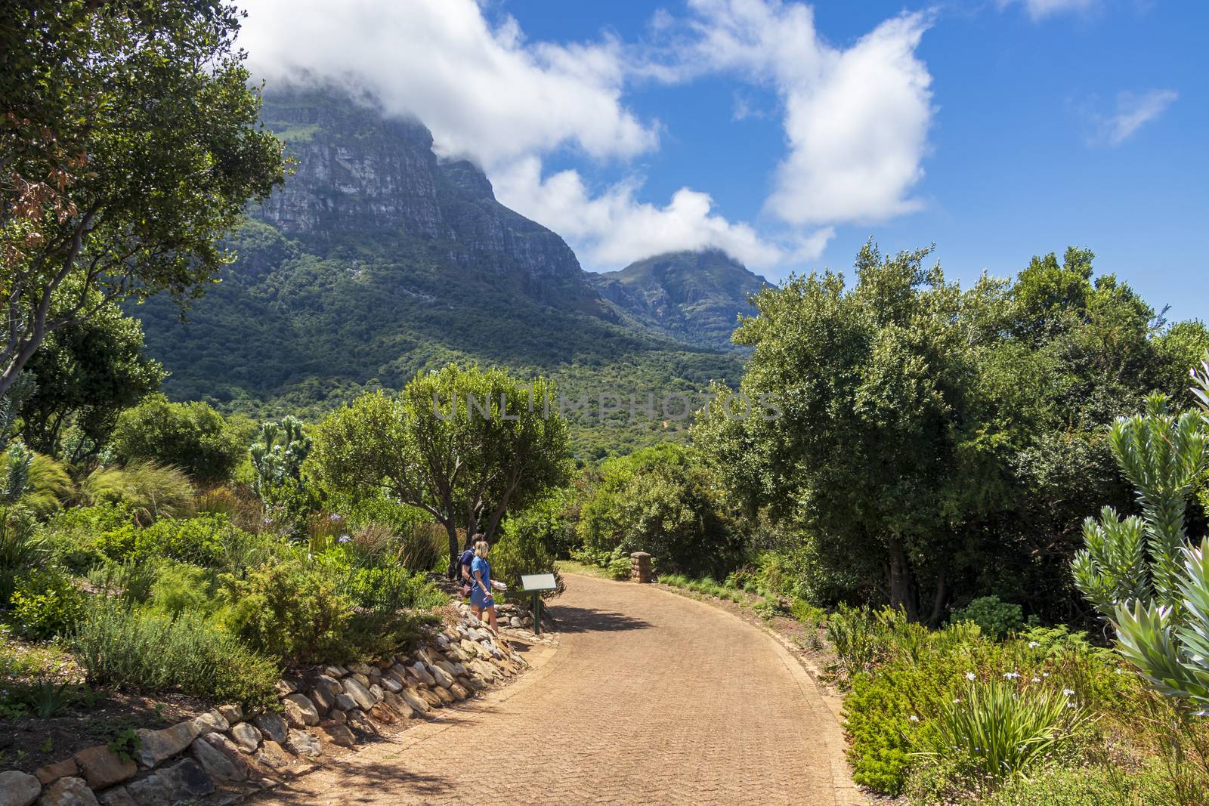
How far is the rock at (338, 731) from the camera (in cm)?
614.1
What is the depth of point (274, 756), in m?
5.340
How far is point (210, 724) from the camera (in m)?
5.078
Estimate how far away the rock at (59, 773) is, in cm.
392.8
